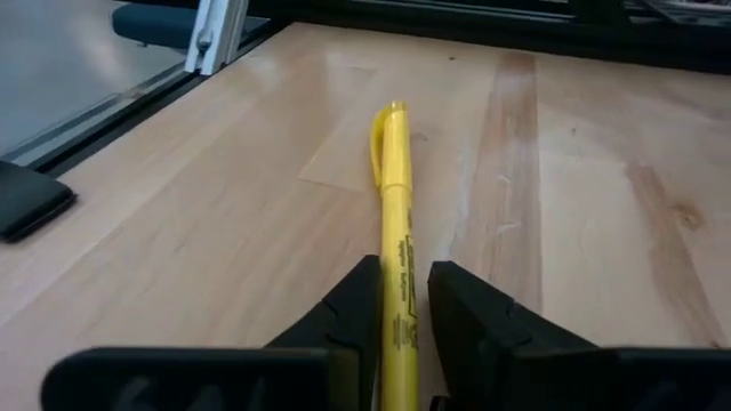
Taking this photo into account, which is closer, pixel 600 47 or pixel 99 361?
pixel 99 361

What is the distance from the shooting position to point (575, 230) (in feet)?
0.33

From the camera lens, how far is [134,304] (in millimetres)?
83

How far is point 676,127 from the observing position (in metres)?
0.14

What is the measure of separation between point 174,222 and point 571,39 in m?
0.23

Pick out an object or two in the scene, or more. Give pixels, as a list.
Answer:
- yellow pen (394, 194)

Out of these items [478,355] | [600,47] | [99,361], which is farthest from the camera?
[600,47]

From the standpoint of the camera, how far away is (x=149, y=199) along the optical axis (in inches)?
4.13

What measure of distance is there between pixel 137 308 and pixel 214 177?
0.04 metres

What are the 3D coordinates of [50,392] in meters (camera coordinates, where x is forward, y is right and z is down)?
(0.035, -0.031, 0.018)

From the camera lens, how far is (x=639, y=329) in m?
0.08

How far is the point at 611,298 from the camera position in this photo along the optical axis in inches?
3.41

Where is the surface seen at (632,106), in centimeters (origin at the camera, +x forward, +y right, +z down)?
(14.8, 10.7, -4.0)

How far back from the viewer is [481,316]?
69mm

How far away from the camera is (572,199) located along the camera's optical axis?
0.11 meters

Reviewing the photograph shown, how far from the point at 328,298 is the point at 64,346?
0.06 m

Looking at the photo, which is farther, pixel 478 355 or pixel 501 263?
pixel 501 263

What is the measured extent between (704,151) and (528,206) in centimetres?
7.7
